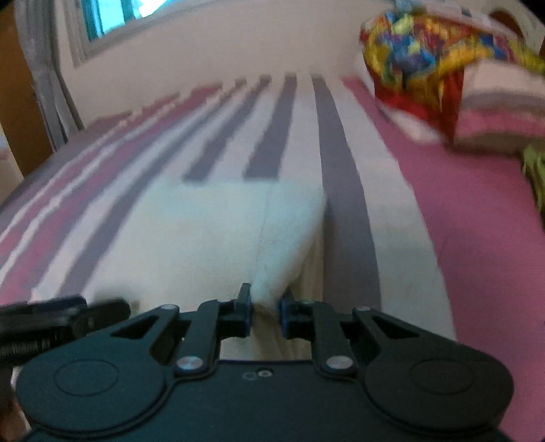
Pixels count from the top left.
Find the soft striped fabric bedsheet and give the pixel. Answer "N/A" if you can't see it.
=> (341, 177)
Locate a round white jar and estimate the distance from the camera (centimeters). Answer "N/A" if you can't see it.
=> N/A
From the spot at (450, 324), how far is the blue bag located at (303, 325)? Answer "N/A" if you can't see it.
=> N/A
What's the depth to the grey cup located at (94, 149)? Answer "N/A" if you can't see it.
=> N/A
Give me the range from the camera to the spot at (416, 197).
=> I'd estimate 25.8 centimeters.
